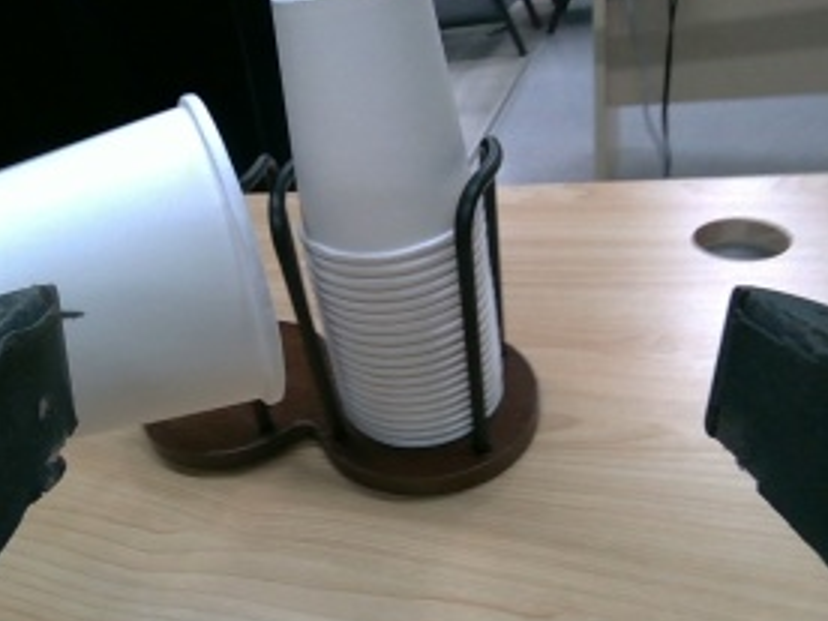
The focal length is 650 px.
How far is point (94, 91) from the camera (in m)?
1.436
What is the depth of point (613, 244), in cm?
40.7
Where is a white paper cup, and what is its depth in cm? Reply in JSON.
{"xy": [382, 157], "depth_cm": 22.2}
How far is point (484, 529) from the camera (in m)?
0.255
